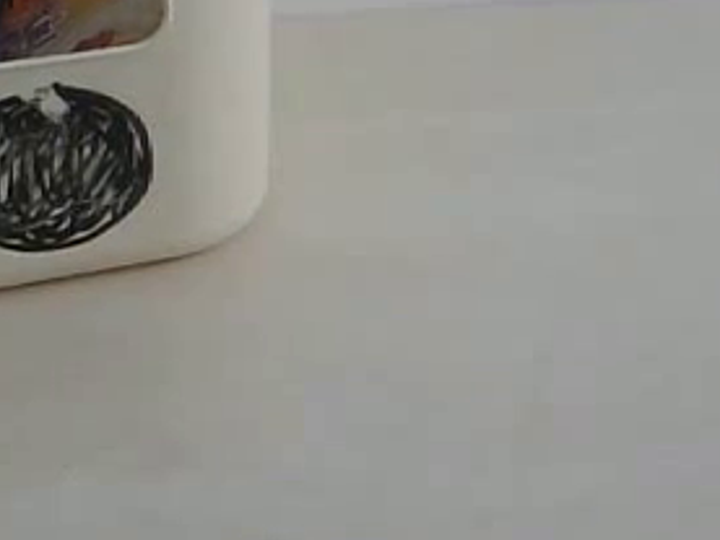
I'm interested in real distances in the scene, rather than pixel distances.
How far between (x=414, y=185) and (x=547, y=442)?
0.162m

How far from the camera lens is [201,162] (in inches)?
18.10

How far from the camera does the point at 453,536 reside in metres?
0.367

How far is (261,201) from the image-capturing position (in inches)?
19.84

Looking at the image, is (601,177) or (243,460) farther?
(601,177)

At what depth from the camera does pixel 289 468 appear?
0.390 meters

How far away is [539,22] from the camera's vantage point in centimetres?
66.1

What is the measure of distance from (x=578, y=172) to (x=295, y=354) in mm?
165

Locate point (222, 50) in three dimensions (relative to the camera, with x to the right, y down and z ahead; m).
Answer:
(-0.047, -0.075, 0.439)

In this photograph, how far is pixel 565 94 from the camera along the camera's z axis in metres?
0.593

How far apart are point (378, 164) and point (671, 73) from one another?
16.1 cm

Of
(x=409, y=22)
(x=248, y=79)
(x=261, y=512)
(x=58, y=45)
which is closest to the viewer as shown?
(x=261, y=512)

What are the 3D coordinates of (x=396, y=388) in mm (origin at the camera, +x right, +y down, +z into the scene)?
(12, 39, 422)

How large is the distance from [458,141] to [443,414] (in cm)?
18.1

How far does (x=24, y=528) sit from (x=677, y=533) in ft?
0.618

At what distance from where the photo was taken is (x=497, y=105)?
587mm

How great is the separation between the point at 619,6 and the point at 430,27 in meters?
0.102

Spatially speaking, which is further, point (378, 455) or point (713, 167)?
point (713, 167)

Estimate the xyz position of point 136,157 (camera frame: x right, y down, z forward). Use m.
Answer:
(-0.078, -0.039, 0.446)

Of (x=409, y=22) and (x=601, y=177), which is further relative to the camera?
(x=409, y=22)

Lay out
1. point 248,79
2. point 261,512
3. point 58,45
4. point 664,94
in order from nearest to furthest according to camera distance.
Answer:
point 261,512 < point 248,79 < point 58,45 < point 664,94

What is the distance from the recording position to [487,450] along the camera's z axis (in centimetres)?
39.6

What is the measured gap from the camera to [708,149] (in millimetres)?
551
